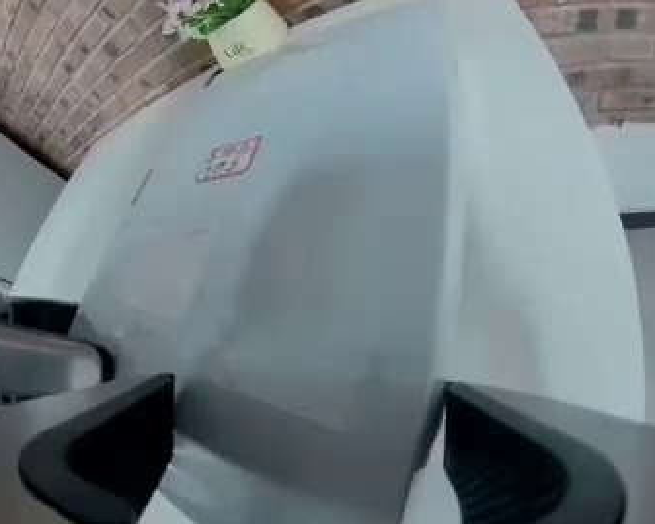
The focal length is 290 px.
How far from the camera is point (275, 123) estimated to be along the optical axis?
128 millimetres

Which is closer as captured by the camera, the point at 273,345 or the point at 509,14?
the point at 273,345

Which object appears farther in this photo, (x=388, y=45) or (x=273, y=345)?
(x=388, y=45)

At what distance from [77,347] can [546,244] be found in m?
0.239

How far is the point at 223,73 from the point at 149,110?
298 mm

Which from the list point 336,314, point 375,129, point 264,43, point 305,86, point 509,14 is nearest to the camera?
point 336,314

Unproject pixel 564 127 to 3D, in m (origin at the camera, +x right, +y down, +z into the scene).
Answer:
(0.147, -0.080, 0.144)

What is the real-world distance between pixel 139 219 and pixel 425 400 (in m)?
0.157

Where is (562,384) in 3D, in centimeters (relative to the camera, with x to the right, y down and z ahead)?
(9.8, 5.2, 10.2)

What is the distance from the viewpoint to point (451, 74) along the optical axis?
0.349 ft

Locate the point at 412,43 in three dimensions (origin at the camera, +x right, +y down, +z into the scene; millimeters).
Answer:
(43, -104, 119)

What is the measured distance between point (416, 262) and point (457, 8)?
33.9cm

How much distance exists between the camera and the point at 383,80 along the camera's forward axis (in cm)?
11.5

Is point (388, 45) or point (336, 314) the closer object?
point (336, 314)

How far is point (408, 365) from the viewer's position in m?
0.071

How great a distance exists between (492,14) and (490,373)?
1.054ft

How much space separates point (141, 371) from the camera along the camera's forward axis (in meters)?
0.104

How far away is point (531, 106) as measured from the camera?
160mm

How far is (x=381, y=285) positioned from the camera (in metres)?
0.083

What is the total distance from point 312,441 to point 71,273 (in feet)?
1.756

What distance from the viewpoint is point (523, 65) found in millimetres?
176

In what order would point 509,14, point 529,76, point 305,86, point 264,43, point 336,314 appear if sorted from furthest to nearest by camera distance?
point 264,43 → point 509,14 → point 529,76 → point 305,86 → point 336,314

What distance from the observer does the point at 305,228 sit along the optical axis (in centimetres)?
10.1
